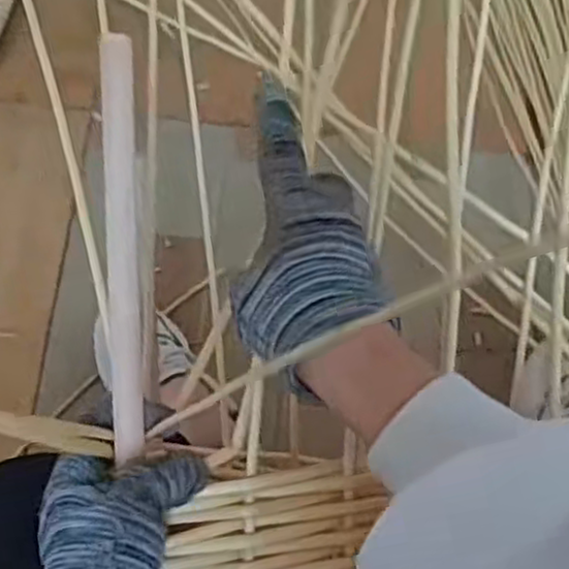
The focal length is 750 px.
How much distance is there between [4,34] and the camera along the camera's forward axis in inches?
45.52

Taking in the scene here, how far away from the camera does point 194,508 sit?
0.363 meters

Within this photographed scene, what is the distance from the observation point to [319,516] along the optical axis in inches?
14.63

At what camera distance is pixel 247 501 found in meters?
0.366

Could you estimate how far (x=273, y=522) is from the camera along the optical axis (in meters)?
0.367

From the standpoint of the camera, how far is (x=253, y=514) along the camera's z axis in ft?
1.200

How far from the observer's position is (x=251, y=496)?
36.7 centimetres

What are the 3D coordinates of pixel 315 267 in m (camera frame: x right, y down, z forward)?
(0.012, -0.004, 0.344)

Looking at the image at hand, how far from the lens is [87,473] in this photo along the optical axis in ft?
1.101

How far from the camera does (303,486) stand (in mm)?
374
